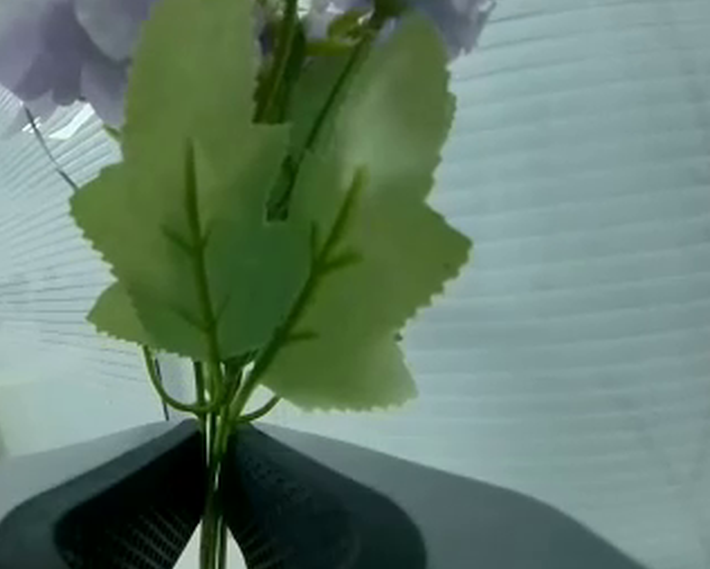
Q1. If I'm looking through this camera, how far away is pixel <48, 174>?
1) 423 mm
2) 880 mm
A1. 1

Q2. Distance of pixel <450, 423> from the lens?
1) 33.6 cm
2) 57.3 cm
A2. 1

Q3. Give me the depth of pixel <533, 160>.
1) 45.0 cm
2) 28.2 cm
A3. 2

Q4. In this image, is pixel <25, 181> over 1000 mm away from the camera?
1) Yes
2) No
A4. 2

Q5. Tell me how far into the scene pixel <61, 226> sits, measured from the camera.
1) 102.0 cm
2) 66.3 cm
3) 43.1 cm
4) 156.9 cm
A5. 3

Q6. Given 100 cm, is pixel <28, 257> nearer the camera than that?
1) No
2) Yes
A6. 2

